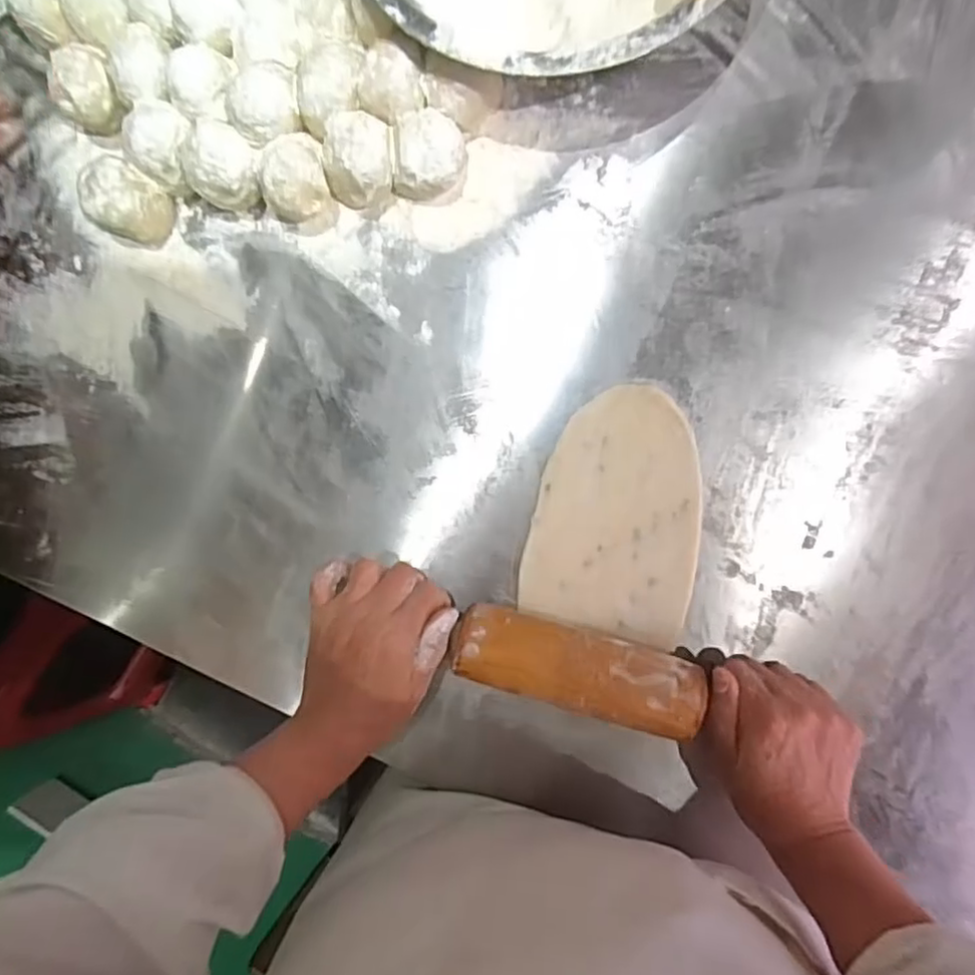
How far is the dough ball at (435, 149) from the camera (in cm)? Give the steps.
Edge pixels: (429, 107), (429, 204)
Actual span ≈ 6.7 cm
Apparent span = 204 - 107 = 97 px
Focal length ≈ 670 px
Depth = focal length * actual span / apparent span = 670 * 6.7 / 97 = 46.3 cm
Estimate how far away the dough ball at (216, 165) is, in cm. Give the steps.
Edge pixels: (220, 121), (221, 209)
Actual span ≈ 6.3 cm
Apparent span = sqrt((221 - 220)^2 + (209 - 121)^2) = 88 px
Depth = focal length * actual span / apparent span = 670 * 6.3 / 88 = 48.0 cm
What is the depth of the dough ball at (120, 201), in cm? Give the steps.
Edge pixels: (81, 170), (170, 235)
Actual span ≈ 8.1 cm
Apparent span = sqrt((170 - 81)^2 + (235 - 170)^2) = 110 px
Depth = focal length * actual span / apparent span = 670 * 8.1 / 110 = 49.3 cm
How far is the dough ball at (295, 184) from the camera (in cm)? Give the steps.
Edge pixels: (297, 133), (296, 224)
Actual span ≈ 6.4 cm
Apparent span = sqrt((297 - 296)^2 + (224 - 133)^2) = 91 px
Depth = focal length * actual span / apparent span = 670 * 6.4 / 91 = 47.1 cm
